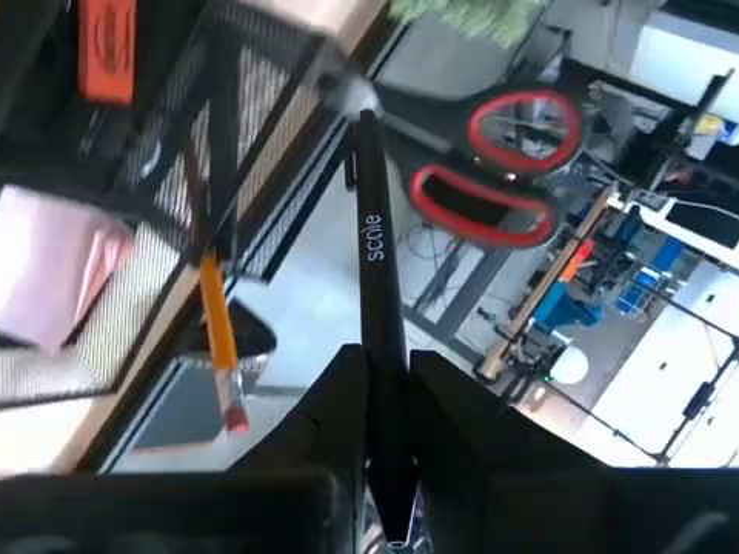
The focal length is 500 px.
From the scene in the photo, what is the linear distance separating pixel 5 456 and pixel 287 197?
0.24 meters

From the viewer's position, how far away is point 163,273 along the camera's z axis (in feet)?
1.03

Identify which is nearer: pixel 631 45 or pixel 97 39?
pixel 97 39

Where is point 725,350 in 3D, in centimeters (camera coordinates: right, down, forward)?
(224.3, 46.2, 324.6)

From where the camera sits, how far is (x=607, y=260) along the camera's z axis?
2.96 metres

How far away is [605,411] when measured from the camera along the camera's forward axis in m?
3.54

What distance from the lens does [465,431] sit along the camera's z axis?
2.67 inches

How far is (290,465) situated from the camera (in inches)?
2.31

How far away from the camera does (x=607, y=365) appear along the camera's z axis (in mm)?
3492

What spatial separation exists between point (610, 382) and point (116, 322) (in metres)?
3.76

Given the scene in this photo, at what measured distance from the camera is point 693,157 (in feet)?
7.68

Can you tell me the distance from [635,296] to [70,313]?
3684mm

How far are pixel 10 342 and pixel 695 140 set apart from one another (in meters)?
2.74

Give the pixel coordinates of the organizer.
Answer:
(159,183)

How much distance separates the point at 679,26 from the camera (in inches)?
117.13

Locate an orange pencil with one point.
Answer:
(216, 333)

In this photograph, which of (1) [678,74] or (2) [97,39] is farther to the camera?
(1) [678,74]

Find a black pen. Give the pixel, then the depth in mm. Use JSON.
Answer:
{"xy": [373, 277], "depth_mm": 120}

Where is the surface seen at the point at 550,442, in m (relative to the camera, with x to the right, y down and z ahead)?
(0.023, 0.021, 0.066)

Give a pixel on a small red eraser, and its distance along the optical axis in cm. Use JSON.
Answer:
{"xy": [108, 36], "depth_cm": 19.1}

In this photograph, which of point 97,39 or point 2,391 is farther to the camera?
point 2,391
